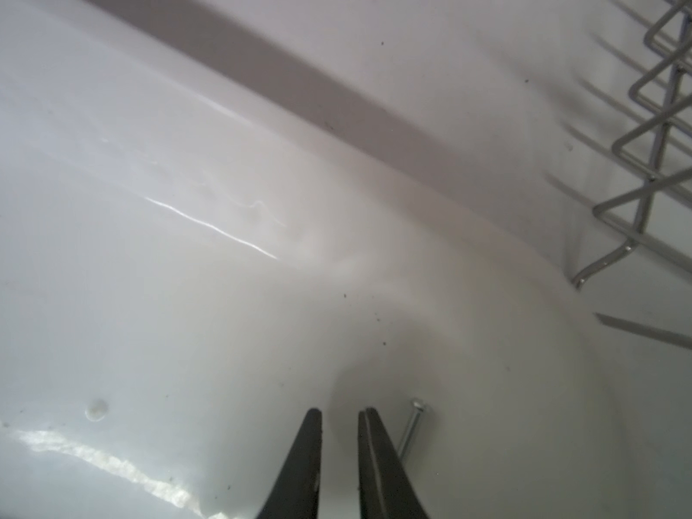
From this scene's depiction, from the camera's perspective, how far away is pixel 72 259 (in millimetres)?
93

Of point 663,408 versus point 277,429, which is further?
point 663,408

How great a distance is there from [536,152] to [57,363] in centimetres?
20.3

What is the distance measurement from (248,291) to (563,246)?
14.2cm

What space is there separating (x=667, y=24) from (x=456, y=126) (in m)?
0.15

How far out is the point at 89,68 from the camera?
0.311 feet

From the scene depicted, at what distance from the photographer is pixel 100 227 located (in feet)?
0.31

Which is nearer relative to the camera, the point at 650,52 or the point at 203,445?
the point at 203,445

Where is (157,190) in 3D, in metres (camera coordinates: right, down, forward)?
(-0.065, -0.022, 0.098)

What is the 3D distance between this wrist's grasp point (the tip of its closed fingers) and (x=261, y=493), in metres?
0.04

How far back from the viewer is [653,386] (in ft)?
0.47

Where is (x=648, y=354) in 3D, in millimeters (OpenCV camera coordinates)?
(146, 42, 144)

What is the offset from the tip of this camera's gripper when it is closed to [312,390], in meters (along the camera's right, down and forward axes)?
(-0.010, -0.005, 0.011)

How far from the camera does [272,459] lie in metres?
0.10

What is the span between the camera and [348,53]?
0.404 ft

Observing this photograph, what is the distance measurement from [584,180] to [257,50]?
159 millimetres

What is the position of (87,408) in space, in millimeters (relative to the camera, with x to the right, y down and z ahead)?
(-83, 45, 91)

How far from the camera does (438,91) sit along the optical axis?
0.13 metres

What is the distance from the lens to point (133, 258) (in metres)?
0.10

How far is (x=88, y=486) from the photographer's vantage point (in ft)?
0.30

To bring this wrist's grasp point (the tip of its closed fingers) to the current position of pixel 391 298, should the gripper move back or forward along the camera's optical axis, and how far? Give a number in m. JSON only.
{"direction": "forward", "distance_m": 0.020}

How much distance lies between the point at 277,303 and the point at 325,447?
0.170 ft

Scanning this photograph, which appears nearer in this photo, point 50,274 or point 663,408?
point 50,274

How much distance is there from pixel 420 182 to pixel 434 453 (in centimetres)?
10.2

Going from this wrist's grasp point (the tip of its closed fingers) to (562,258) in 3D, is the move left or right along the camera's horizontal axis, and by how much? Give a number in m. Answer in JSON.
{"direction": "right", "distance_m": 0.102}
